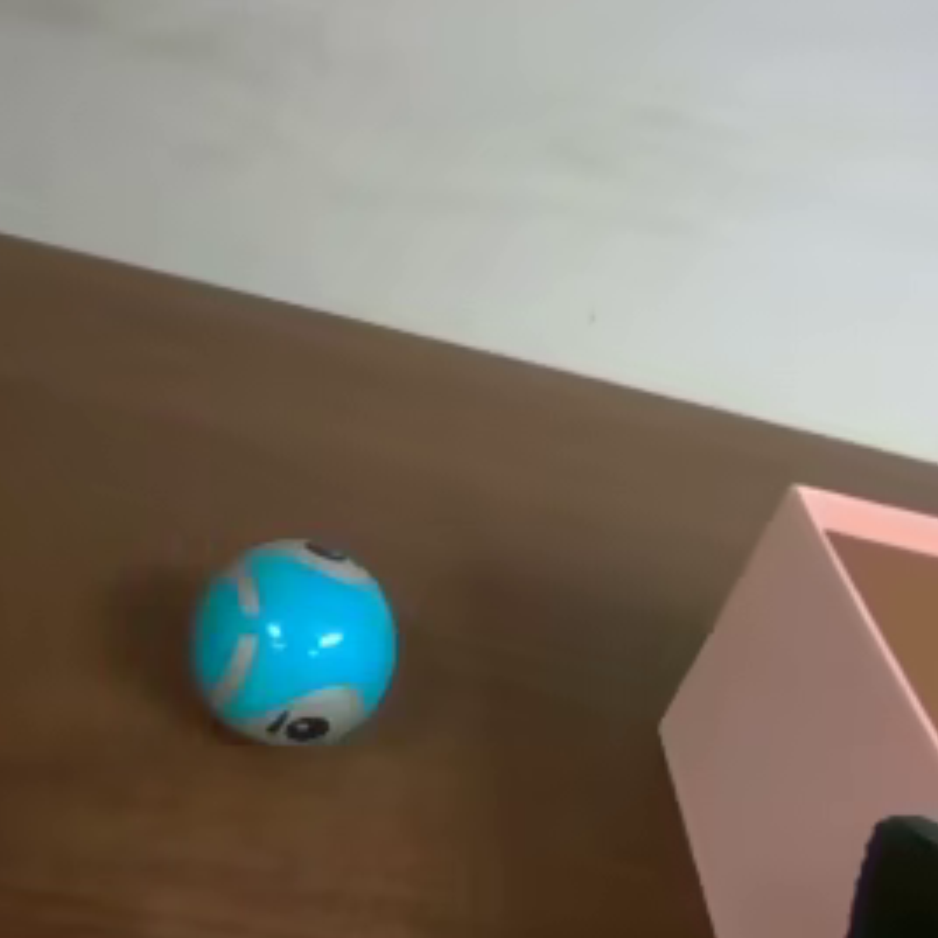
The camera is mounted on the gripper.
**Question:** If the camera pans right, does the blue ball leave the frame later or earlier than whatever is at the centre right now?
**Answer:** earlier

**Question:** With pixel columns counted from the left edge, is the centre column minus the blue ball's column negative or positive?
**Answer:** positive

